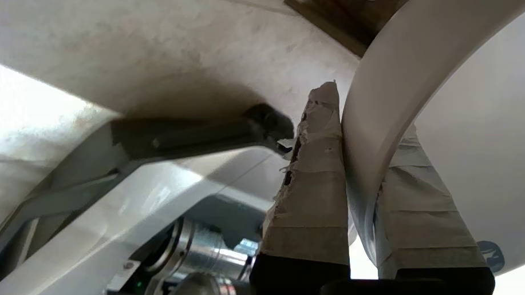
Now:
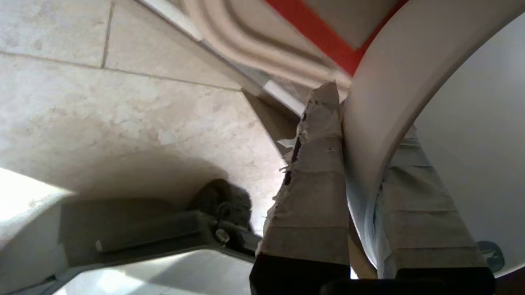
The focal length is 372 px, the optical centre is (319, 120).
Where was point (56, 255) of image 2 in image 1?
[115, 154]
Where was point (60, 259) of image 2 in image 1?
[120, 156]
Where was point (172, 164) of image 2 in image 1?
[213, 88]
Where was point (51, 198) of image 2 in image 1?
[100, 119]
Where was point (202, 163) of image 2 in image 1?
[242, 89]
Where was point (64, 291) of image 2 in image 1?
[127, 183]
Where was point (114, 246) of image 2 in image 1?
[170, 144]
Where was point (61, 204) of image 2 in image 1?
[109, 124]
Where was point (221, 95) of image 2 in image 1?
[260, 15]
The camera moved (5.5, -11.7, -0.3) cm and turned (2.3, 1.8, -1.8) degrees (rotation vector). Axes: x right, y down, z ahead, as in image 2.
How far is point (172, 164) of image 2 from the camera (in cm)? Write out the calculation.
Match in image 1: (213, 88)
Lens distortion: small
Without the rotation = (213, 88) rotated by (-2.3, -1.8, 1.8) degrees = (201, 99)
Disparity in y = 99 - 164 = -65 px
Pixels from centre = 99 - 120 = -21 px
Depth = (focal length * move down - pixels from centre * move ahead) / disparity = (372 * (-11.7) - (-21) * (-0.3)) / (-65) = (-4352.4 - 6.3) / (-65) = -4358.7 / (-65) = 67.1 cm
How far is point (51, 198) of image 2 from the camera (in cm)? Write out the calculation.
Match in image 1: (100, 119)
Lens distortion: small
Without the rotation = (100, 119) rotated by (-2.3, -1.8, 1.8) degrees = (84, 127)
Disparity in y = 127 - 198 = -71 px
Pixels from centre = 127 - 120 = 7 px
Depth = (focal length * move down - pixels from centre * move ahead) / disparity = (372 * (-11.7) - 7 * (-0.3)) / (-71) = (-4352.4 - (-2.1)) / (-71) = -4350.3 / (-71) = 61.3 cm
